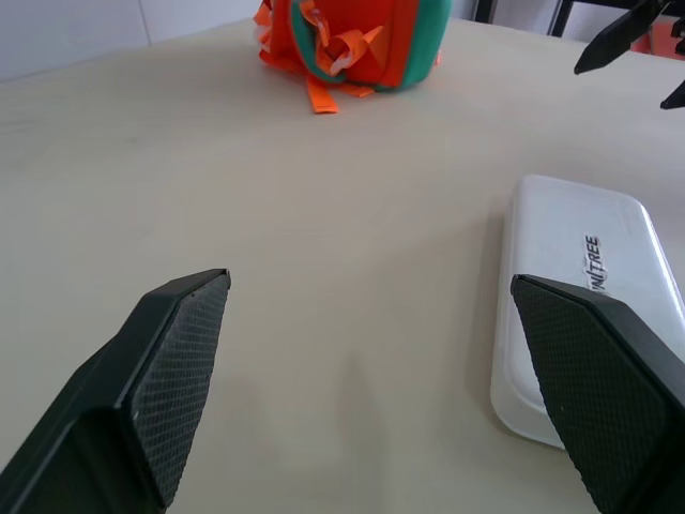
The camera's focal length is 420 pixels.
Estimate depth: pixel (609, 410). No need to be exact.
7 centimeters
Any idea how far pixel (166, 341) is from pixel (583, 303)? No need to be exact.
7 centimeters
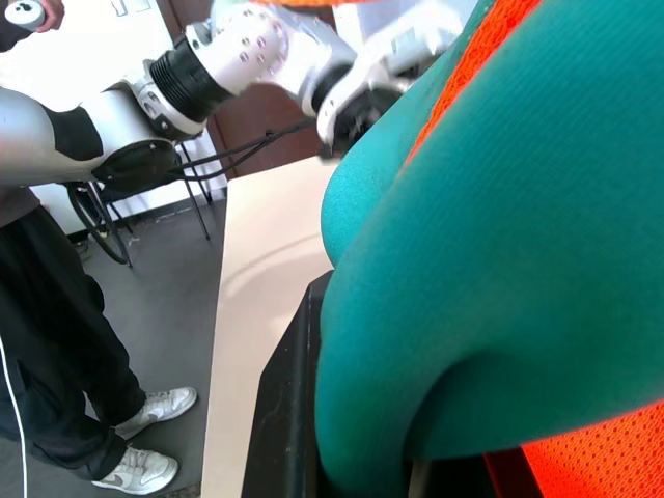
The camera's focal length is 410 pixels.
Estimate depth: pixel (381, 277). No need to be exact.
6 centimeters
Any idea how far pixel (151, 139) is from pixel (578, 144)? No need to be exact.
34 centimeters
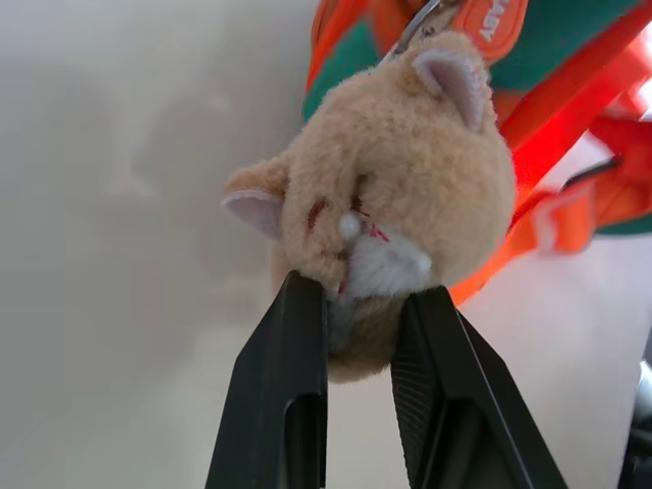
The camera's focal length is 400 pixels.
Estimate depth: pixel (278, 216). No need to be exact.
8 centimeters
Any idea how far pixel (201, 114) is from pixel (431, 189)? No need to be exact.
18 centimeters
